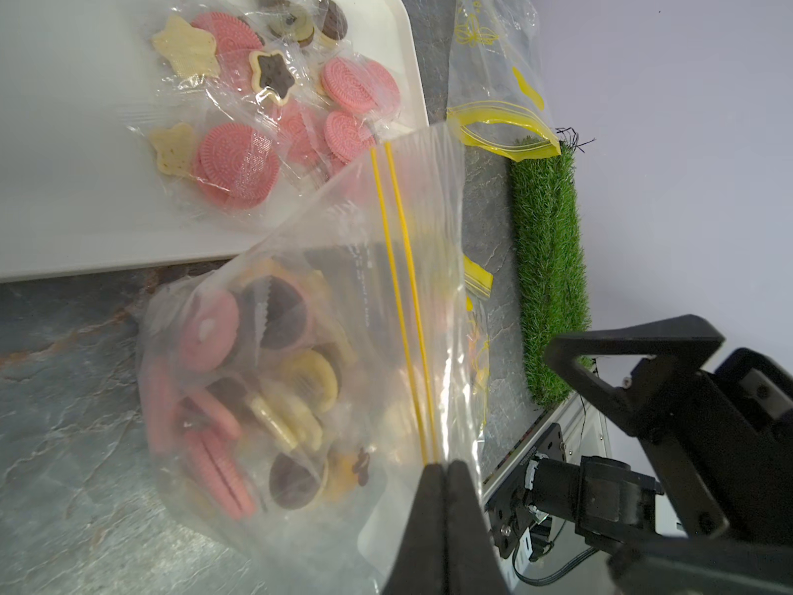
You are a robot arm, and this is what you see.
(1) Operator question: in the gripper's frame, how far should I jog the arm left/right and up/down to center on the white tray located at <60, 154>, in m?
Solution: Move 0.183 metres left and 0.071 metres up.
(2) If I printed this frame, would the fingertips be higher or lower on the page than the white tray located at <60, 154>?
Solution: The fingertips are lower in the frame.
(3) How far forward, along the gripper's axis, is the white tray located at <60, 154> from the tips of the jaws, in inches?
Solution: Roughly 4.4 inches.
